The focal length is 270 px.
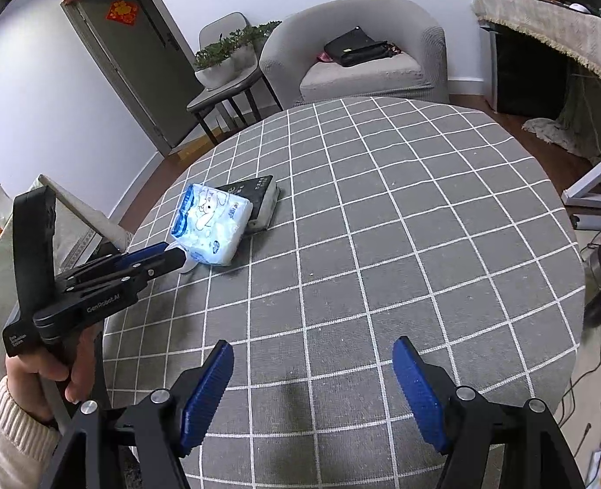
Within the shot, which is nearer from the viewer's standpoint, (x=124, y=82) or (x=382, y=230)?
(x=382, y=230)

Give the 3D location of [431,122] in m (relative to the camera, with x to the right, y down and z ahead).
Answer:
(0.143, -0.139, 0.252)

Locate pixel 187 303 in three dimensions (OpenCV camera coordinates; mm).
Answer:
(-99, 50, 216)

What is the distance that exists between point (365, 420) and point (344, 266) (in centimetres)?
10.1

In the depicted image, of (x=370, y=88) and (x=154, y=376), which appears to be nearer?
(x=154, y=376)

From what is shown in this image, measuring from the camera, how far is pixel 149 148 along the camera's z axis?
2.080m

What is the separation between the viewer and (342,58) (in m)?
0.940

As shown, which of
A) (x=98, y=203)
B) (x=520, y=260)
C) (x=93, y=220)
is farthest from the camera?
(x=98, y=203)

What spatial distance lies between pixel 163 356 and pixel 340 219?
185mm

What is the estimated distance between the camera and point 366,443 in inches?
4.25

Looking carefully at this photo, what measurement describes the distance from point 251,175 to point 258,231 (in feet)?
0.315

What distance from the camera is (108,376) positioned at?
19.9 cm

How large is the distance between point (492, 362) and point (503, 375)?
0.036ft

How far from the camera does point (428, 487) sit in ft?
0.261

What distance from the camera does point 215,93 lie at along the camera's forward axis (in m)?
1.194

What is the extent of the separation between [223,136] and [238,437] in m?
1.926

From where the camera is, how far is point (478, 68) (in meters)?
1.052

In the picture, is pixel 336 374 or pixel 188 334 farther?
pixel 188 334

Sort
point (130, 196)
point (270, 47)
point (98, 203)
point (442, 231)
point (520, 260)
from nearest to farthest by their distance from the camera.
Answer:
point (520, 260), point (442, 231), point (270, 47), point (98, 203), point (130, 196)

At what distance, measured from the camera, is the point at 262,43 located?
1236 mm

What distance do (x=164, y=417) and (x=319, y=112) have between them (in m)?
0.381

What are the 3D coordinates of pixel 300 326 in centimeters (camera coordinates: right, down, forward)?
(0.0, 5.2, 16.6)

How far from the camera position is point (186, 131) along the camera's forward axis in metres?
2.387
